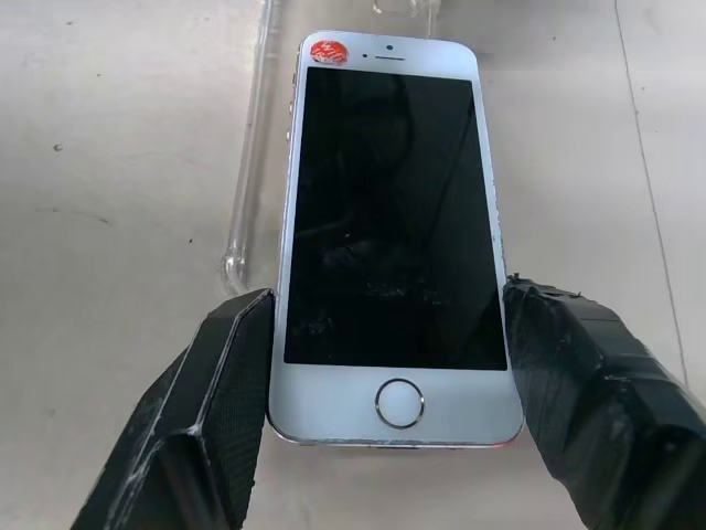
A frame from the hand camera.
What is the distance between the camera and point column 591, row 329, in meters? 0.070
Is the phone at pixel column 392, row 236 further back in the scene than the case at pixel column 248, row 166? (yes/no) no
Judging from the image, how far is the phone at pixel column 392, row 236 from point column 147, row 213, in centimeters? 7.0
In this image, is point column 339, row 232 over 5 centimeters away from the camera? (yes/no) yes
